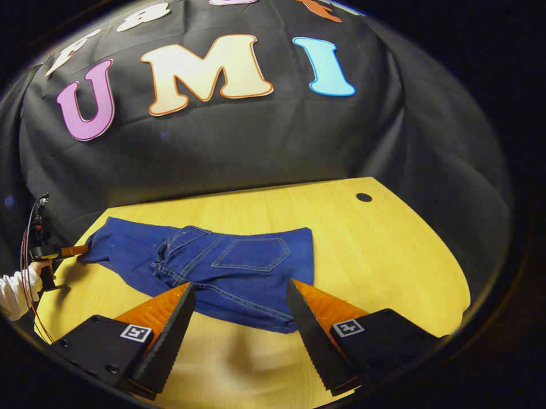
Prompt: Tell me the distance from the viewpoint to the back pocket at (254, 254). No need to be exact.
Response: 321mm

Prompt: what's the gap in depth from the jeans at (215, 270) to the spot at (289, 146)
No need to be exact.
Response: 269mm

Prompt: The wooden table at (386, 250) — depth? No need to be exact.
Response: 343mm

